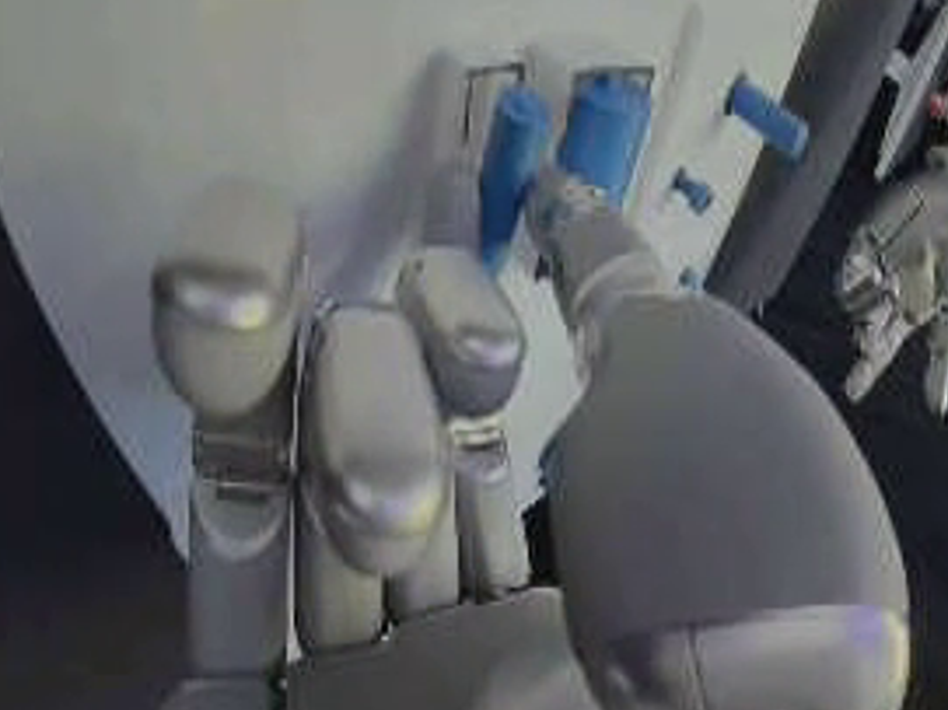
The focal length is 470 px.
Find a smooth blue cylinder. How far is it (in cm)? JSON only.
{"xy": [610, 113], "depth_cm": 13.6}
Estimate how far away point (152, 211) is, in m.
0.09
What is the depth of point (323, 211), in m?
0.12
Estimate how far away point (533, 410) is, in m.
0.28
